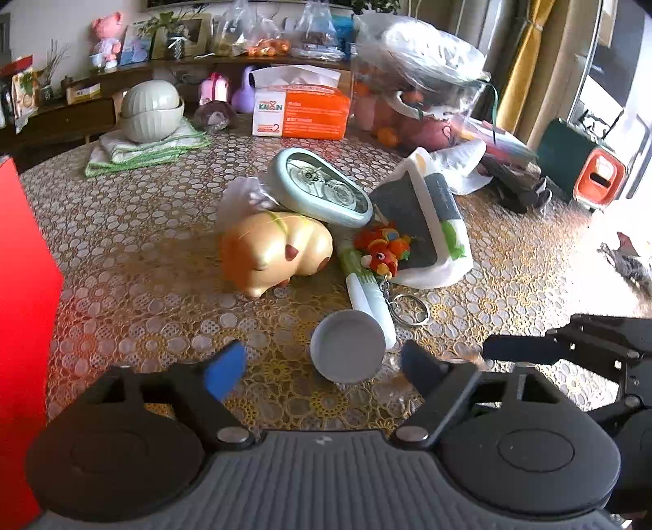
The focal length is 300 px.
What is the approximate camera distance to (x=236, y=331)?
173 millimetres

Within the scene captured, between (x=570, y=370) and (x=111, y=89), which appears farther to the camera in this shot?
(x=111, y=89)

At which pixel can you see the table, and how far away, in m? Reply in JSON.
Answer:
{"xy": [135, 253], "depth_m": 0.204}

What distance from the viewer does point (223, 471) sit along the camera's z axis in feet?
0.157

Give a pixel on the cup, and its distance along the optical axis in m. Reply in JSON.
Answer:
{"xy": [348, 346], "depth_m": 0.152}

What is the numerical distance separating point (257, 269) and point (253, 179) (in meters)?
0.061

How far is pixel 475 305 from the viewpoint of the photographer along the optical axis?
0.711 feet

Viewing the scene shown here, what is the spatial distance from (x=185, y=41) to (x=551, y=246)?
1.781 m

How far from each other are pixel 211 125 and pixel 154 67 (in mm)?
1354

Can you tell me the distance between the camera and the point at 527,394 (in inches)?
2.74

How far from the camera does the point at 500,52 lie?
105.6cm

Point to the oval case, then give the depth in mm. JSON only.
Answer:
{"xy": [320, 186], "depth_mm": 202}

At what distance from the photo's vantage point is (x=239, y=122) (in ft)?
1.388

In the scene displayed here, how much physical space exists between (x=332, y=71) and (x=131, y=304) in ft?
1.247

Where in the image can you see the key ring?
[409,309]

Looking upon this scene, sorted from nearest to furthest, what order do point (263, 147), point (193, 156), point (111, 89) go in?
point (193, 156) → point (263, 147) → point (111, 89)

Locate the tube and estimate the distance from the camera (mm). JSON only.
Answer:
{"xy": [368, 295], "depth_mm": 184}

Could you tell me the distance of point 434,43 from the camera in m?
0.309

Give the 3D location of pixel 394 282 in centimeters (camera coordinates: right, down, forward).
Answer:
(4.9, 0.7, 20.7)

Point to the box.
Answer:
(24, 326)

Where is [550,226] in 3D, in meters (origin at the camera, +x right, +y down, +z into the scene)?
(0.333, -0.067, 0.354)

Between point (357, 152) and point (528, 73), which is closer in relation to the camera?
point (357, 152)

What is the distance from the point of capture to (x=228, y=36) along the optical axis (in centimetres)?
107.7
